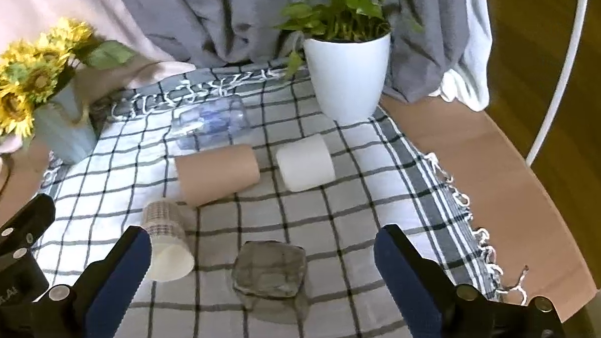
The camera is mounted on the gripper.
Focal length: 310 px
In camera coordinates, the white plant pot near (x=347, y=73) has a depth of 16.7 inches.
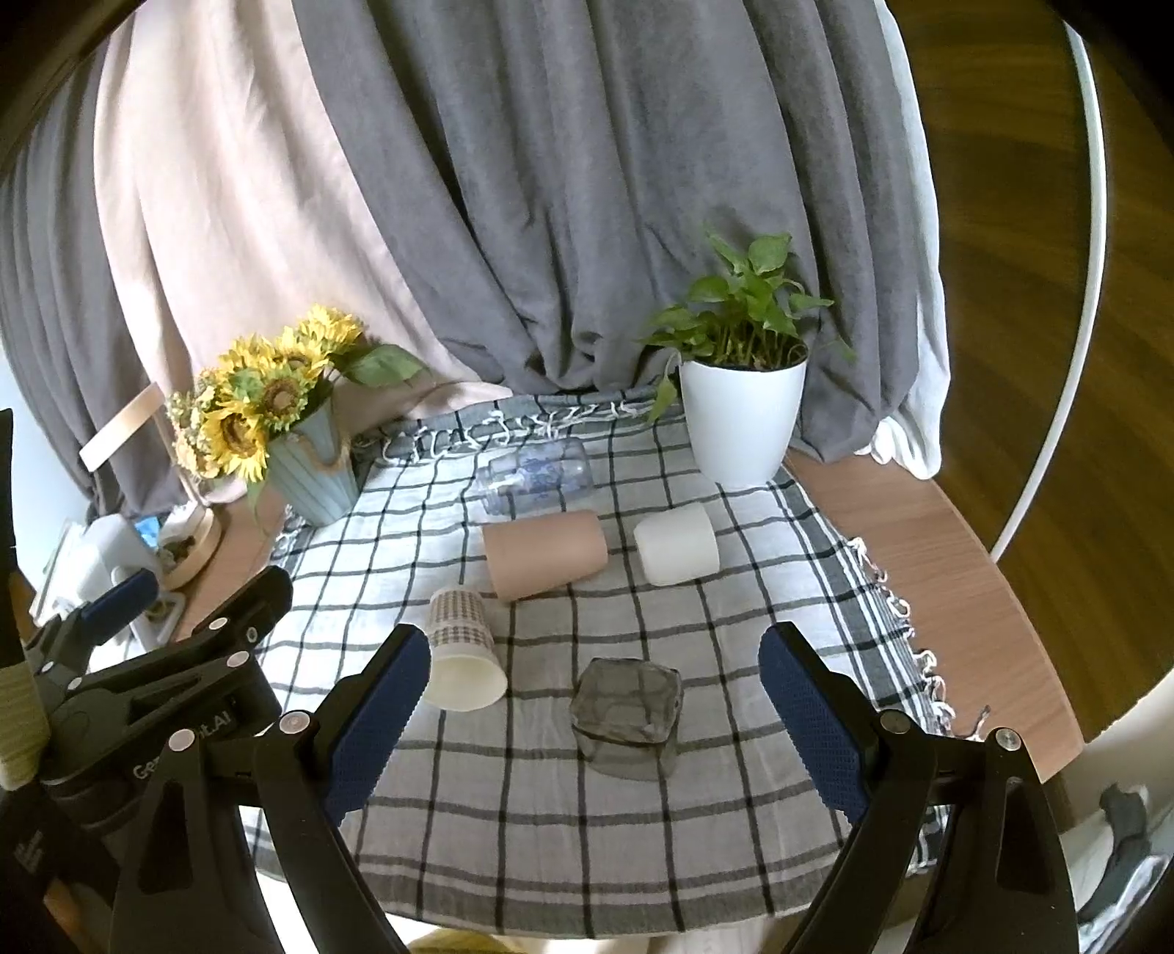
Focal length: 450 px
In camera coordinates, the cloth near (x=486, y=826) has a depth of 10.0 inches.
